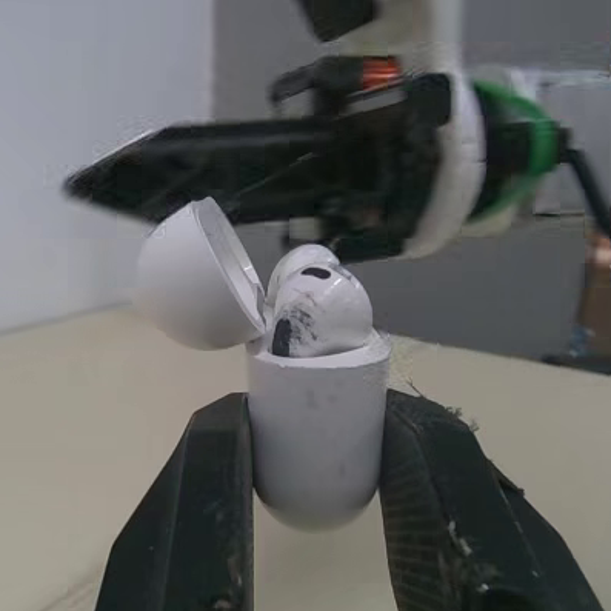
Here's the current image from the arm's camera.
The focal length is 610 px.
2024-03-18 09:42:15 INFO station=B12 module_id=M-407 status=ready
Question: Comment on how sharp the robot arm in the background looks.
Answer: Blurry and out of focus.

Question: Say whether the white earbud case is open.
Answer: Yes, its lid is tipped back.

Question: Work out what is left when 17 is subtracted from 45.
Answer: Subtracting 17 from 45 leaves 28.

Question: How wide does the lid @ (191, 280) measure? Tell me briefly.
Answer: Somewhere near 1.8cm.

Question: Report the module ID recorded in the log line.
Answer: M-407

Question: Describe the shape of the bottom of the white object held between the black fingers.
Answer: It is smoothly rounded, like a dome turned upside down.

